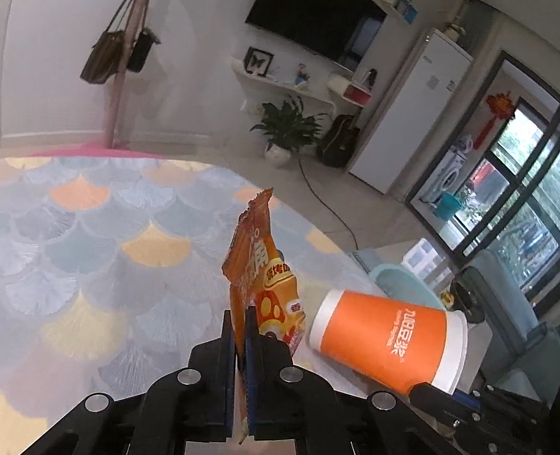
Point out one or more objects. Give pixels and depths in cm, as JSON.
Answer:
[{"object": "orange snack wrapper", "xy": [258, 273], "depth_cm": 13.5}, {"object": "scale-pattern cloth", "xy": [26, 273], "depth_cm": 15.0}, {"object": "white fridge", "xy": [408, 119], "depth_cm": 237.5}]

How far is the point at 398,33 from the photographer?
2030 millimetres

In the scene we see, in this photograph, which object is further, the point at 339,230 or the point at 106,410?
the point at 339,230

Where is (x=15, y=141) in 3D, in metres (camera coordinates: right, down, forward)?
(-1.419, -0.514, 1.078)

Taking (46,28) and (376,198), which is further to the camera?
(376,198)

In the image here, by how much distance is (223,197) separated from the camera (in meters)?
0.314

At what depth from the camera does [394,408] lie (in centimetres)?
6.2

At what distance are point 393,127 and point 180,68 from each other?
6.179ft

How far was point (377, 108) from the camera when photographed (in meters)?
2.622

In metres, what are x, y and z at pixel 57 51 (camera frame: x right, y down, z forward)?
(-1.029, -0.892, 0.933)

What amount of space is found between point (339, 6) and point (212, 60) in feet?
3.113

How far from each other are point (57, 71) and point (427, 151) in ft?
10.320

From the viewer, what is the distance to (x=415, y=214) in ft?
9.988

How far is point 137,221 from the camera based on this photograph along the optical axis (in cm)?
23.6

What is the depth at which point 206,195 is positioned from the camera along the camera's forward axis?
0.304m

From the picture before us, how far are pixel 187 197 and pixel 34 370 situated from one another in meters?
0.216

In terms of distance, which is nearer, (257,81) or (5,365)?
(5,365)

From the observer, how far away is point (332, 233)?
187.1 cm
